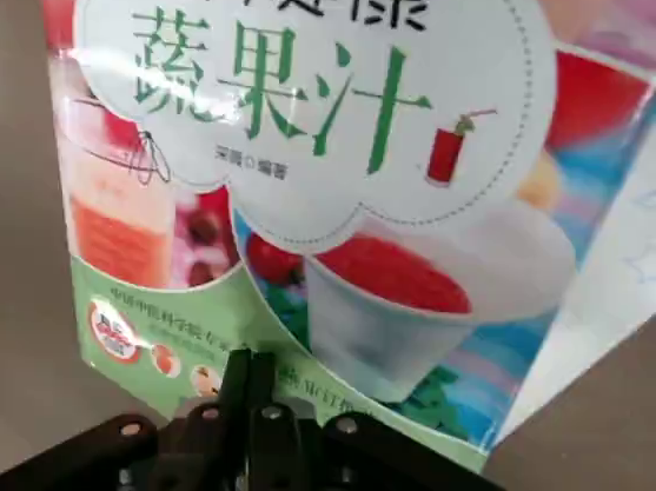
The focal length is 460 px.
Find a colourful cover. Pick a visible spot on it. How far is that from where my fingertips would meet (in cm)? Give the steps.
Where the fingertips would meet: pixel (255, 370), depth ≈ 15.6 cm
Colourful cover: pixel (348, 144), depth ≈ 11.6 cm
Forward = object depth − fingertip depth = 11.6 − 15.6 = -4.0 cm
Right of the fingertips ≈ 2.6 cm
Down from the fingertips ≈ -7.1 cm
Straight-line distance = √(forward² + right² + down²) = √((-4.0)² + 2.6² + (-7.1)²) = 8.6 cm
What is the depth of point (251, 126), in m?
0.126
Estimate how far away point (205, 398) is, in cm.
17.1
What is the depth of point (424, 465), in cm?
8.8
